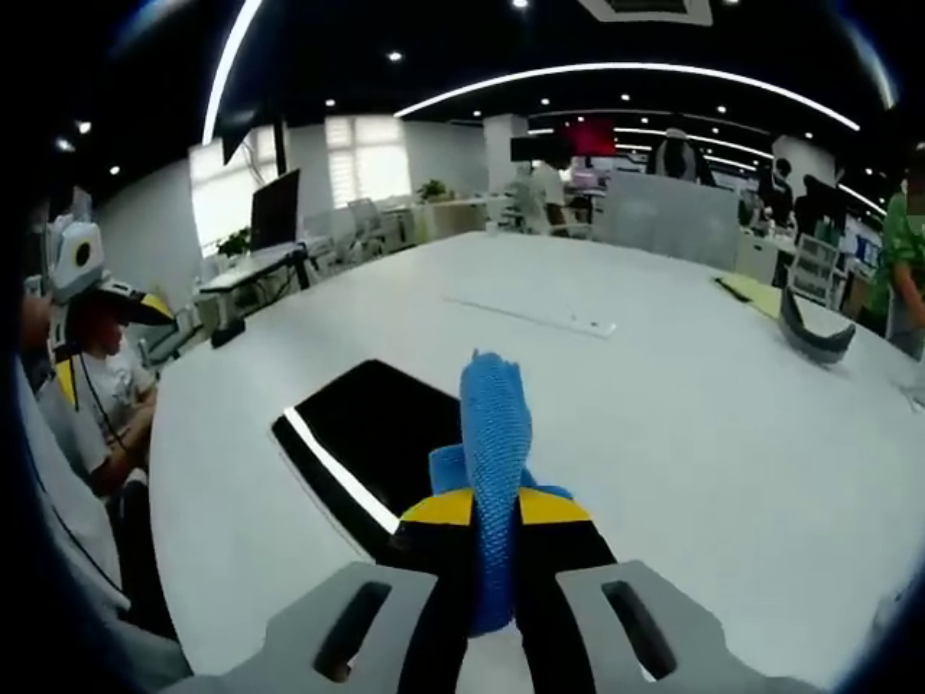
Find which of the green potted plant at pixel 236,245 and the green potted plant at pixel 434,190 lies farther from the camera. The green potted plant at pixel 434,190.
